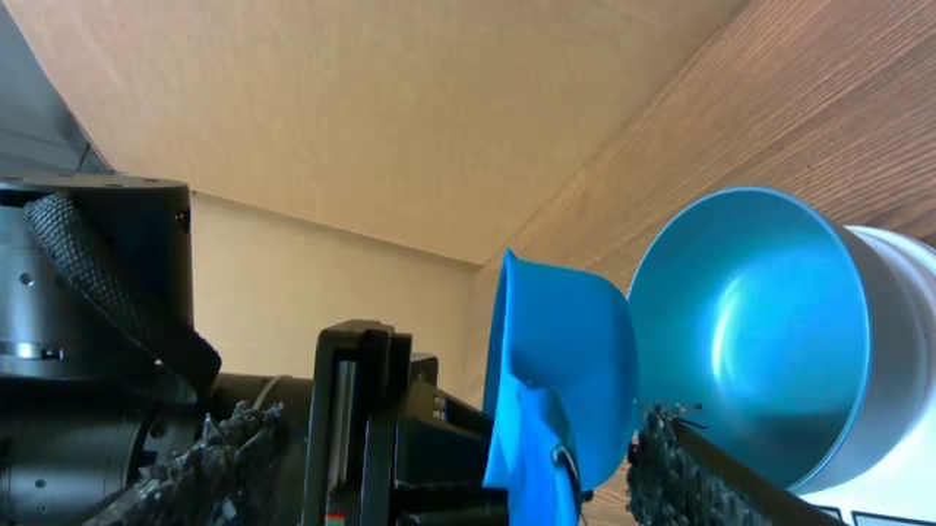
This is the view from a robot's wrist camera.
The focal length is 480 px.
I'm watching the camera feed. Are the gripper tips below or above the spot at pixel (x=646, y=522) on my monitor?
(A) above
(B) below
A
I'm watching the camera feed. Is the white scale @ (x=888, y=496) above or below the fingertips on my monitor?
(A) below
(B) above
A
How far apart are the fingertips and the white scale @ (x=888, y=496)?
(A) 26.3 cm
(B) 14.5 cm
A
